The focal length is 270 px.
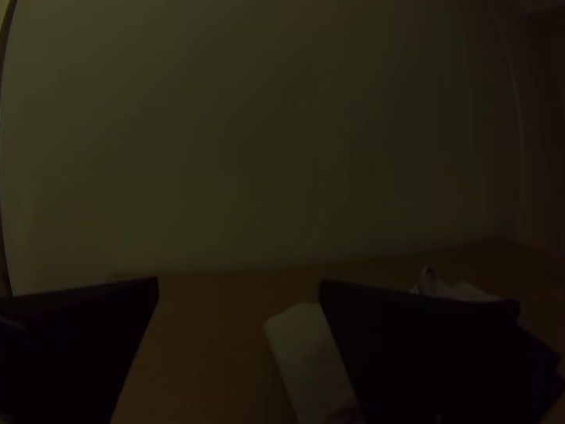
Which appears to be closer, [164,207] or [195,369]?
[195,369]

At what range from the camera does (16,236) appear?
0.436m

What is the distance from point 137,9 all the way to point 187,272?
2.006ft

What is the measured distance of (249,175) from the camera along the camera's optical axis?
0.557 meters

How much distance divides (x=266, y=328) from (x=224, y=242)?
28.1 cm

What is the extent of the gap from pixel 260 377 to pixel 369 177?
50.9 centimetres

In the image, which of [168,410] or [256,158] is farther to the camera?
[256,158]

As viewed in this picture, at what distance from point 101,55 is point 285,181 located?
501 mm

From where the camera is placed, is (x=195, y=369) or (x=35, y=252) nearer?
(x=195, y=369)

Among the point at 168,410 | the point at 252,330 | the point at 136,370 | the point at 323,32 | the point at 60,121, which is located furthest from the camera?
the point at 323,32

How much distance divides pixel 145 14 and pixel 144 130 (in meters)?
0.277

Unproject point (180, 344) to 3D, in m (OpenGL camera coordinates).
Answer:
(-0.124, -0.168, -0.295)

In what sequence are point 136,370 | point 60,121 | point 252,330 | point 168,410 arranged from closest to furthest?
1. point 168,410
2. point 136,370
3. point 252,330
4. point 60,121

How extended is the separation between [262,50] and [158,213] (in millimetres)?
414

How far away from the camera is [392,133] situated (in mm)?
616

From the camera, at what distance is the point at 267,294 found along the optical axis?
0.457 m

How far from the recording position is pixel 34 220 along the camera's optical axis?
44.6 centimetres

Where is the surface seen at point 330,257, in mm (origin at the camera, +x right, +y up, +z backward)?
(117, -107, -640)

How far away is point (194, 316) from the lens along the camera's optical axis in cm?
36.7

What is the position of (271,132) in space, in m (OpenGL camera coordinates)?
(-0.021, 0.165, -0.548)

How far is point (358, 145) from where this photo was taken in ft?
1.970

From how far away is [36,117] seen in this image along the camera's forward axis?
401mm

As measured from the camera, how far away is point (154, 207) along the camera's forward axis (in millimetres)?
522
